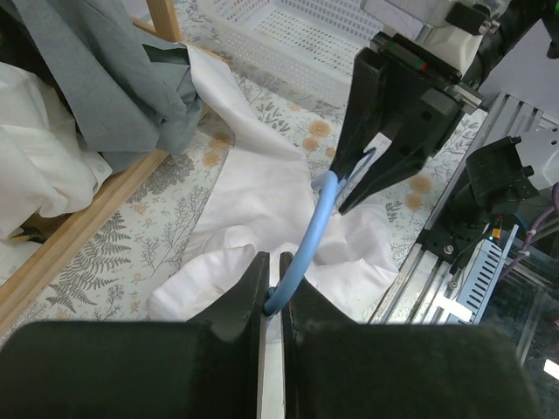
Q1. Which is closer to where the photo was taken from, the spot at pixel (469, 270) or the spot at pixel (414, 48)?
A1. Of the spot at pixel (414, 48) and the spot at pixel (469, 270), the one nearer the lens is the spot at pixel (414, 48).

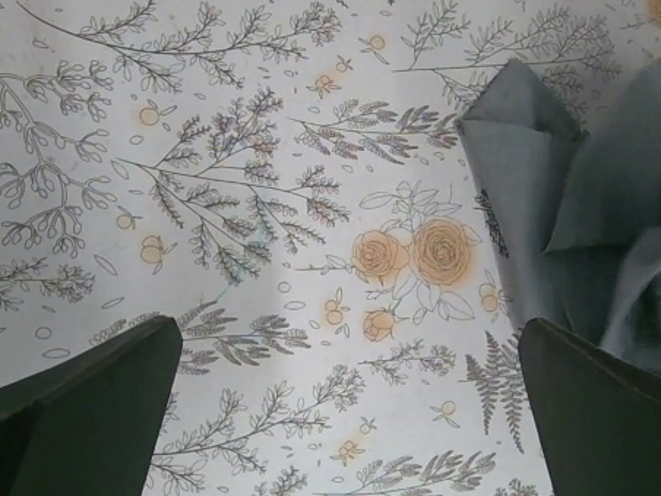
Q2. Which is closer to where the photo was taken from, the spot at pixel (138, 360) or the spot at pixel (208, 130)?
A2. Of the spot at pixel (208, 130) and the spot at pixel (138, 360), the one nearer the lens is the spot at pixel (138, 360).

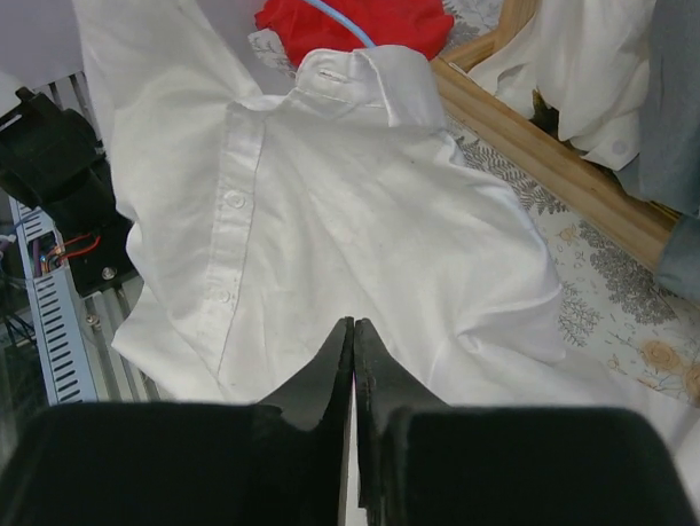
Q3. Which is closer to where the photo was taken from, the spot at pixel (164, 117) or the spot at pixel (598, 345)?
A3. Of the spot at pixel (598, 345) and the spot at pixel (164, 117), the one nearer the lens is the spot at pixel (164, 117).

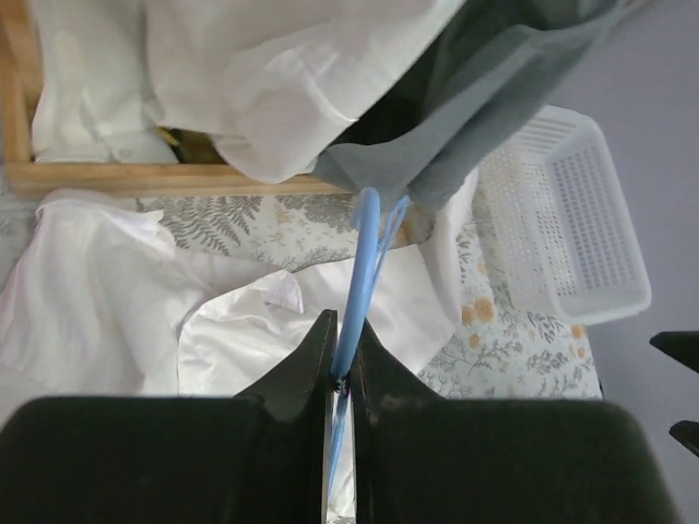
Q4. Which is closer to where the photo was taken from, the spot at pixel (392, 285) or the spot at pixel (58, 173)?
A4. Of the spot at pixel (58, 173) and the spot at pixel (392, 285), the one nearer the lens is the spot at pixel (58, 173).

